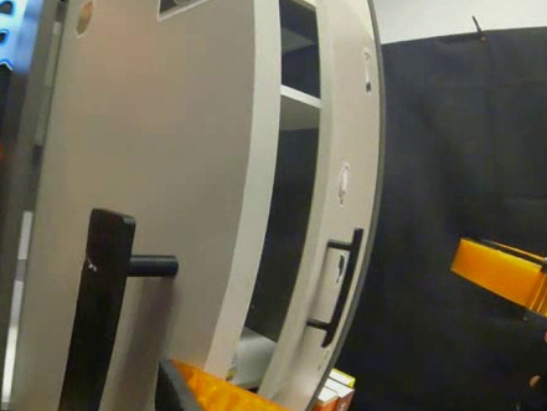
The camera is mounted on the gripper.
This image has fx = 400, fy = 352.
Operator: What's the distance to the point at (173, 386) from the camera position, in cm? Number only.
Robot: 13.3
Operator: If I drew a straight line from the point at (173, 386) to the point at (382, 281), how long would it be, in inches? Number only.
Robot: 46.2
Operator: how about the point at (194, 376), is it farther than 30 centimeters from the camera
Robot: no
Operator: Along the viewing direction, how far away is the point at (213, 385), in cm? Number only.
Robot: 13.4
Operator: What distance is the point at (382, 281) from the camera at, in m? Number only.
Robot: 1.222
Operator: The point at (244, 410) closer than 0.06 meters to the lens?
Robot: no
